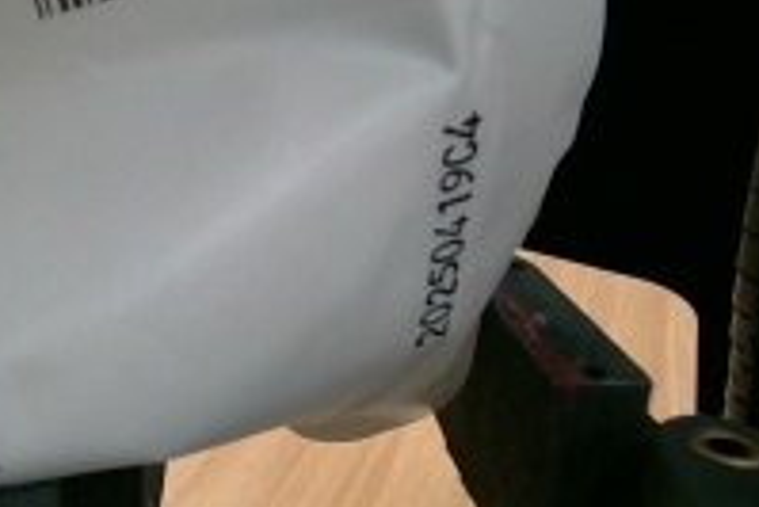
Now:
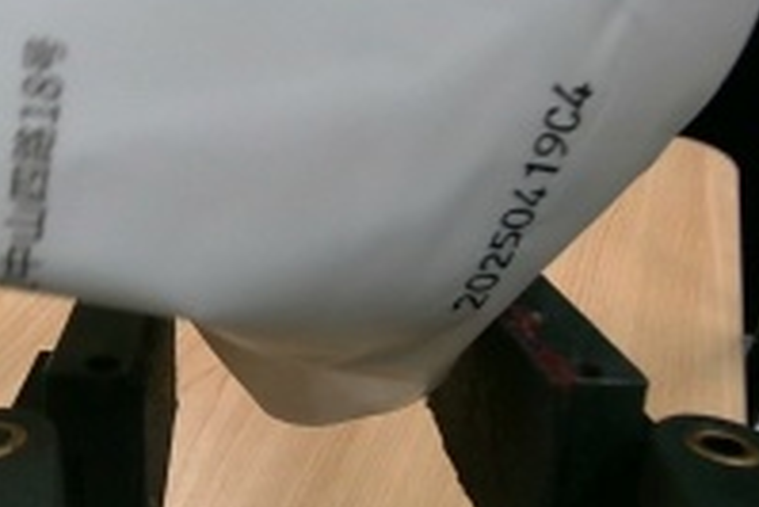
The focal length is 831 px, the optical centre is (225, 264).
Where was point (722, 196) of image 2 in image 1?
[682, 345]
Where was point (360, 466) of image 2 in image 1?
out of view
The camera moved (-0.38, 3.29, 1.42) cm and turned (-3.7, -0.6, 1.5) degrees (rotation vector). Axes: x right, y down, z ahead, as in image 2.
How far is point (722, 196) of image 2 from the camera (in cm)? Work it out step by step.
Match in image 1: (682, 345)
Lens distortion: small
Without the rotation = (682, 345) rotated by (3.7, 0.6, -1.5) degrees = (693, 279)
Shift in y = 279 - 196 = 83 px
Pixels from centre = 279 - 264 = 15 px
Depth = (focal length * move down - pixels from centre * move ahead) / shift = (831 * 3.29 - 15 * 1.42) / 83 = (2733.99 - 21.3) / 83 = 2712.69 / 83 = 32.7 cm
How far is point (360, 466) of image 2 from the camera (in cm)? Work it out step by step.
Match in image 1: out of view, so can't triangulate
Estimated depth ≈ 20.6 cm
